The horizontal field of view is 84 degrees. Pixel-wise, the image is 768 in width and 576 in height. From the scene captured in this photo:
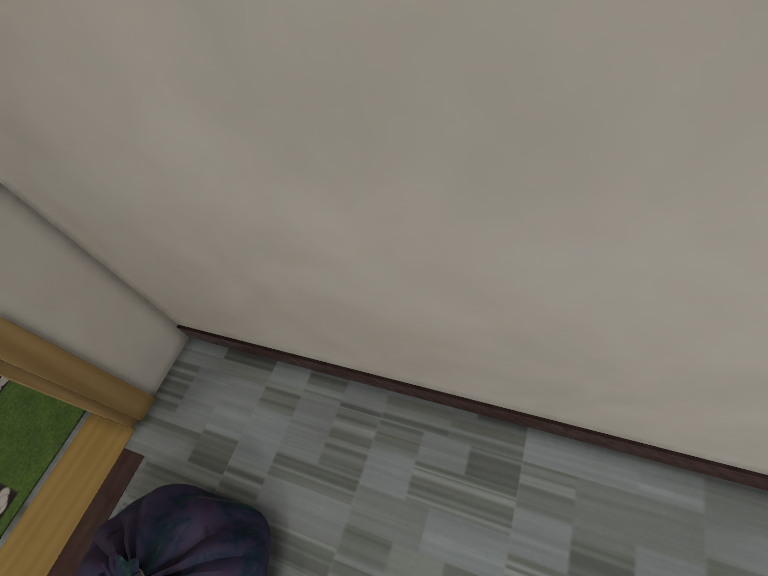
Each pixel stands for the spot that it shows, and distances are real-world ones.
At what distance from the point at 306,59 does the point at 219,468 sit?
3.930ft

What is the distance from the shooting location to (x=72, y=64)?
547mm

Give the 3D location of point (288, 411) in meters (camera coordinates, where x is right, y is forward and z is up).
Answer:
(-0.294, 1.313, -0.380)

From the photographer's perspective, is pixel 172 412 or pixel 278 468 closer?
pixel 278 468

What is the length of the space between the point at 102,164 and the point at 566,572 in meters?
1.261

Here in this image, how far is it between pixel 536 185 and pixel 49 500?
5.391 ft

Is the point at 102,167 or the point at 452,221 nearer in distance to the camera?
the point at 452,221

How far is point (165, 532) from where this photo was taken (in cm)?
100.4

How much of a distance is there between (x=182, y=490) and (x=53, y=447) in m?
0.616

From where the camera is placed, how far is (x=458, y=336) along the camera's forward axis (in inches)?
33.35

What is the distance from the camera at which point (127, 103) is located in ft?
1.891

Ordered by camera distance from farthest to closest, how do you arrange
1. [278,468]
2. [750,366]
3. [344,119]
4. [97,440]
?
[97,440] → [278,468] → [750,366] → [344,119]

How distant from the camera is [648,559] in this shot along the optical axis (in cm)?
94.9

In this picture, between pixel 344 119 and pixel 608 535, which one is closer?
pixel 344 119

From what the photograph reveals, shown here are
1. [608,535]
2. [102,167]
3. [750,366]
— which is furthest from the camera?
[608,535]

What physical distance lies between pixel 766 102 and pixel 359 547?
1.148m

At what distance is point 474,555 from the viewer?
1.017 metres

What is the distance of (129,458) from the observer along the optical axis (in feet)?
4.362

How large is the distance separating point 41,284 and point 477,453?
1191 millimetres

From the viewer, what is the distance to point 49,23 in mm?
501

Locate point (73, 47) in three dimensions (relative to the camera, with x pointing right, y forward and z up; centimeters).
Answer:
(-37.9, 52.1, 29.3)

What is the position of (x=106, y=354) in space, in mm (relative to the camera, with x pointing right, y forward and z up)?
(-815, 1254, -195)

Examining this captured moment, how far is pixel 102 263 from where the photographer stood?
3.910 feet
